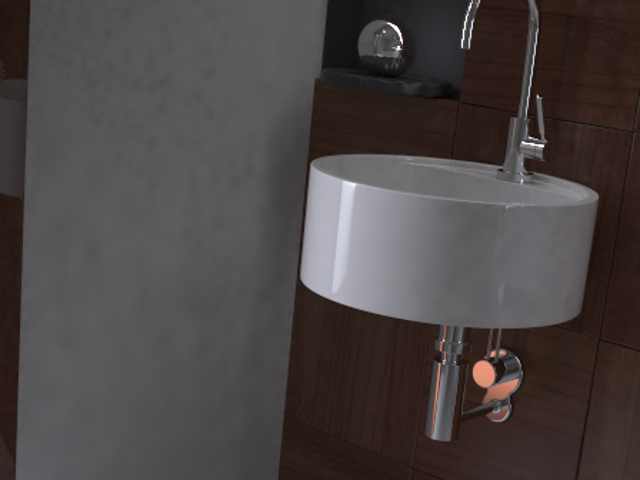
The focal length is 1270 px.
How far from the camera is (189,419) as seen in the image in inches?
86.6

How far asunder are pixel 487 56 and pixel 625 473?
27.0 inches

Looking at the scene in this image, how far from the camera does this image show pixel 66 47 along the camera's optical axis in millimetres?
1859

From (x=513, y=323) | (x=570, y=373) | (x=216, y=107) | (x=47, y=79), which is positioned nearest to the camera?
(x=513, y=323)

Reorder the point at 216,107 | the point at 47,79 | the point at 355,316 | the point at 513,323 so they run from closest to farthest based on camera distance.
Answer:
1. the point at 513,323
2. the point at 47,79
3. the point at 216,107
4. the point at 355,316

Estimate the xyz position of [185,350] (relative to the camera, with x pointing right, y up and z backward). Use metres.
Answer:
(-0.23, -0.19, -2.16)

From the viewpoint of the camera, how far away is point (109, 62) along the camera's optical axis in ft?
6.31

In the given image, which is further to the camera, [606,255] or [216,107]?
[216,107]

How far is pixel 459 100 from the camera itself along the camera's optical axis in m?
2.11

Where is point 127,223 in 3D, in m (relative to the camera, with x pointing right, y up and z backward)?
(-0.30, 0.02, -2.01)

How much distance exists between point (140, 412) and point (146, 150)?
44cm

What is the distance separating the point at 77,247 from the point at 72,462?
0.35 metres

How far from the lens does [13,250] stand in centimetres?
185

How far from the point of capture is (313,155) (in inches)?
90.0

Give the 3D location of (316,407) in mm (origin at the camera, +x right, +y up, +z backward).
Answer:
(-7, -311, -2333)

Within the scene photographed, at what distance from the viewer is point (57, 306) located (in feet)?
6.35

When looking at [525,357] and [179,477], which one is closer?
[525,357]

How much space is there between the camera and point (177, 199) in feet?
6.82

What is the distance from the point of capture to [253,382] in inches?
90.9

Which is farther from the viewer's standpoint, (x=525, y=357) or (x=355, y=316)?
(x=355, y=316)

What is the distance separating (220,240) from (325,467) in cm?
48

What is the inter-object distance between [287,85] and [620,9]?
2.00 feet

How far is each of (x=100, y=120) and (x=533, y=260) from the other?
0.69m
